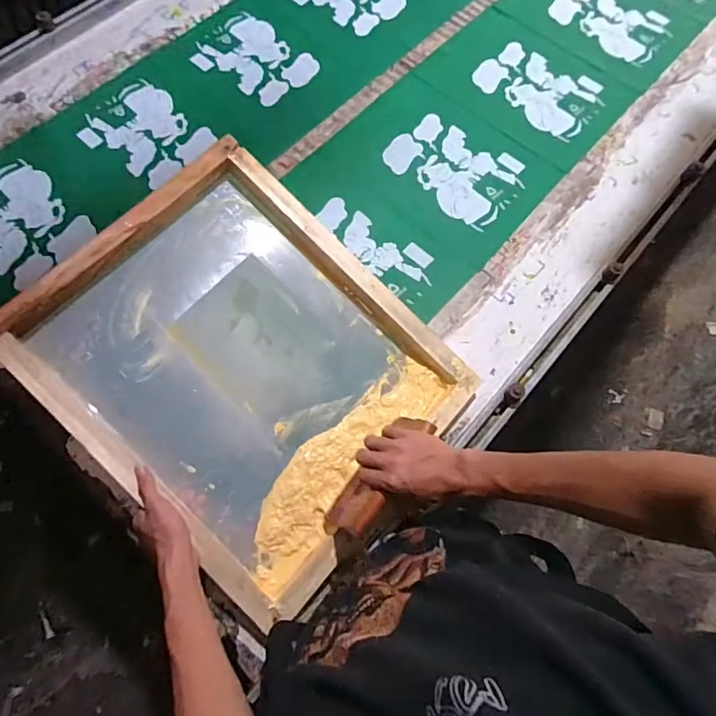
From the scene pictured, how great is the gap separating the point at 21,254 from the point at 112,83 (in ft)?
1.486

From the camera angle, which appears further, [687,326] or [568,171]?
[687,326]

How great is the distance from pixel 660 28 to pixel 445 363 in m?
1.018

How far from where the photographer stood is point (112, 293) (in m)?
0.684

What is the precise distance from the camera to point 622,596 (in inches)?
42.84

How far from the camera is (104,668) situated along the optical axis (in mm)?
1254

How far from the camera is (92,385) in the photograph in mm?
658

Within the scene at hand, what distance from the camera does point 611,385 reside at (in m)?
1.617

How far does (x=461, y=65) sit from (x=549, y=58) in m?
0.201

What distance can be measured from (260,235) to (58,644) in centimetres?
129.0

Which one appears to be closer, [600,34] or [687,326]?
[600,34]

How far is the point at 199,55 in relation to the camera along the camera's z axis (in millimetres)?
1021

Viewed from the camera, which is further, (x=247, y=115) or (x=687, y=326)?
(x=687, y=326)

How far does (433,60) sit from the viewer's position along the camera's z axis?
1050 mm

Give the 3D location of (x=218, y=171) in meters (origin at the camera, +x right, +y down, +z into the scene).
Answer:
(-0.222, -0.295, 0.733)

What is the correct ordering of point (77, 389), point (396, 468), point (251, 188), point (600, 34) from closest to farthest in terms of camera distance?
point (396, 468), point (77, 389), point (251, 188), point (600, 34)

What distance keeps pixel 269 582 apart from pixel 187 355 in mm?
338

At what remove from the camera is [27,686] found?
1.244 m

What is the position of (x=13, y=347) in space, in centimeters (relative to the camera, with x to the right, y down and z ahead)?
(-46.6, -1.6, 62.4)

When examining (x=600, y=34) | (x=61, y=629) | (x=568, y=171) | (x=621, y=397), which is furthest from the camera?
(x=621, y=397)

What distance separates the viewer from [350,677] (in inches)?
13.84

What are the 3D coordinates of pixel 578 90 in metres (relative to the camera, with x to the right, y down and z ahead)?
(0.468, -0.578, 1.035)

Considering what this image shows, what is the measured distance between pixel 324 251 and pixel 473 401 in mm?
336
